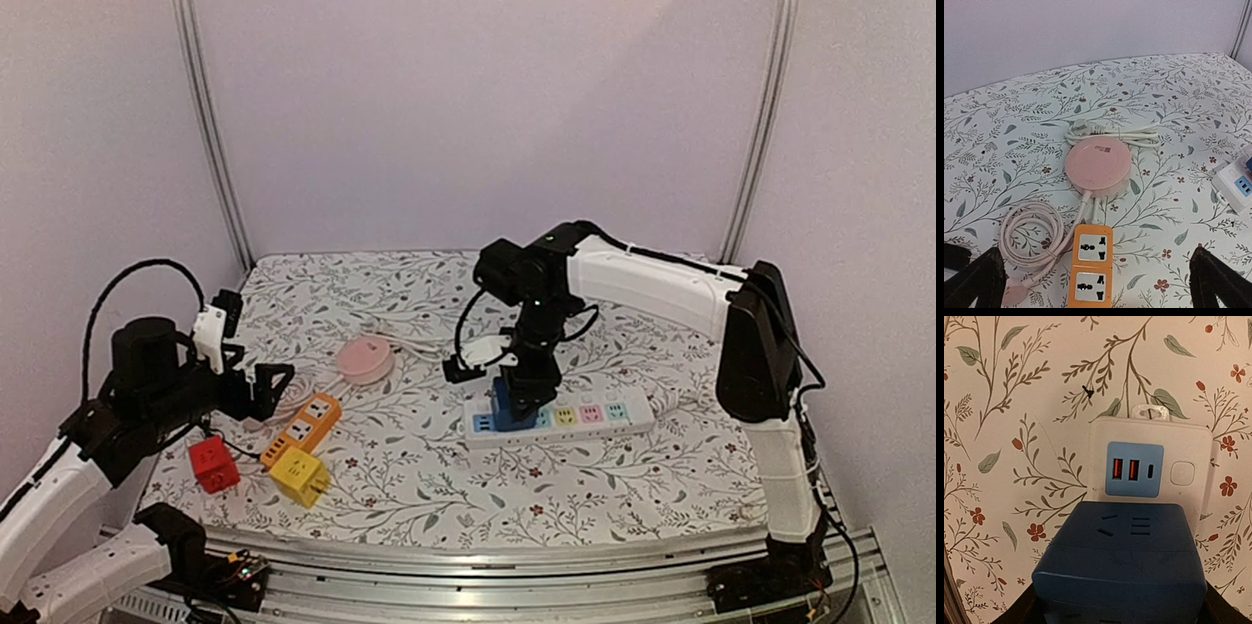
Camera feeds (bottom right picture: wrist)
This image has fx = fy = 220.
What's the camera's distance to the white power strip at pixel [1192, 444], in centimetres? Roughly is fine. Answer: The camera is 12 cm from the white power strip at pixel [1192, 444].
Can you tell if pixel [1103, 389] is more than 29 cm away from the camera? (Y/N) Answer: N
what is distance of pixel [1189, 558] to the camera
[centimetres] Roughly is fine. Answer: 7 cm from the camera.
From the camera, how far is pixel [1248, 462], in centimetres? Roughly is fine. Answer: I'd estimate 15 cm.
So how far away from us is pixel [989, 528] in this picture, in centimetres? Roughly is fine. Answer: The depth is 19 cm.
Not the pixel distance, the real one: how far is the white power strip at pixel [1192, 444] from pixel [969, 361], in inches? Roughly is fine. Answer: Approximately 8 in.
